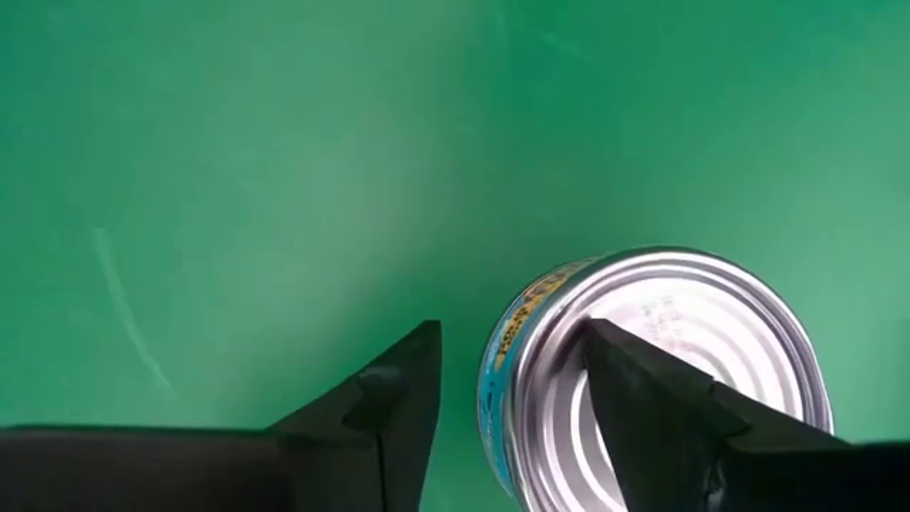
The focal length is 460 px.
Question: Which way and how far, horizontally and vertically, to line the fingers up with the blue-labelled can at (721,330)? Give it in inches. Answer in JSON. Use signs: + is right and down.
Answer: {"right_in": 2.0, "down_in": -0.1}

